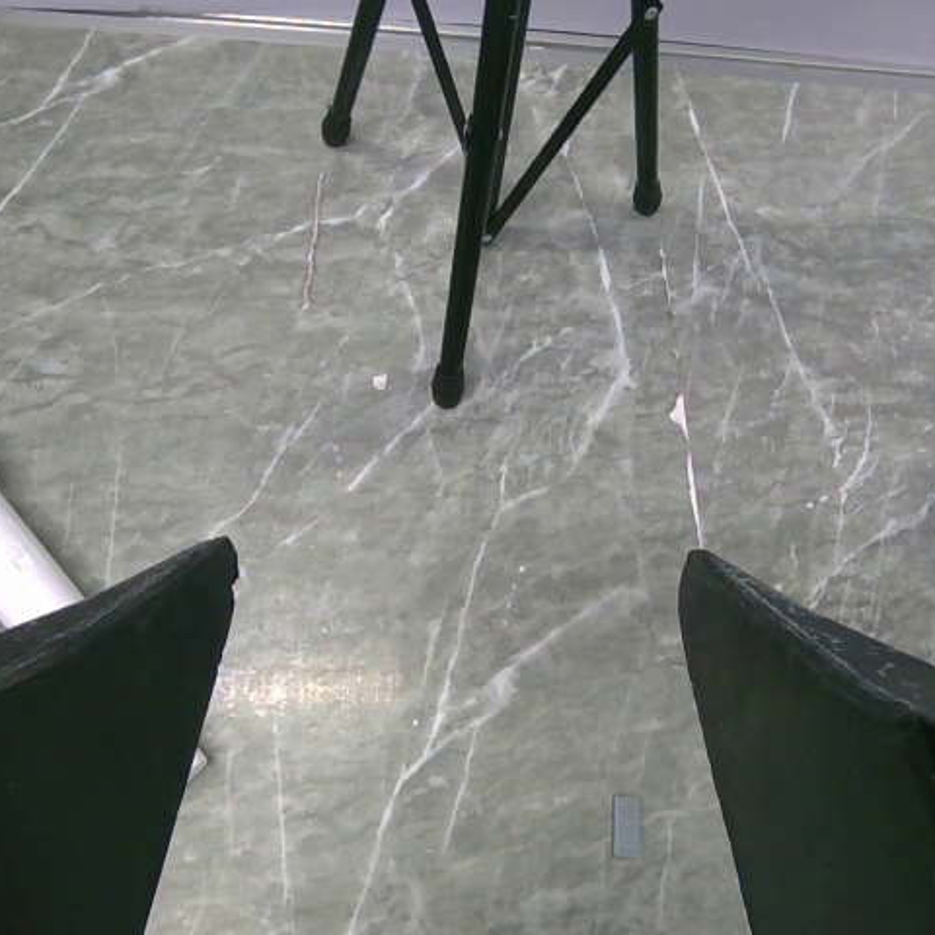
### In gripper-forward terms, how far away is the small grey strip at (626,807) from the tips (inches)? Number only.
1.1

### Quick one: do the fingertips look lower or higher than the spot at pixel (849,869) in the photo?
higher

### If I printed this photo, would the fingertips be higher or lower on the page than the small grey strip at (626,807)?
higher

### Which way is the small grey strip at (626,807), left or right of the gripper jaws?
right

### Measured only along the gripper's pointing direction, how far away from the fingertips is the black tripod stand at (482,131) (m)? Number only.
0.230

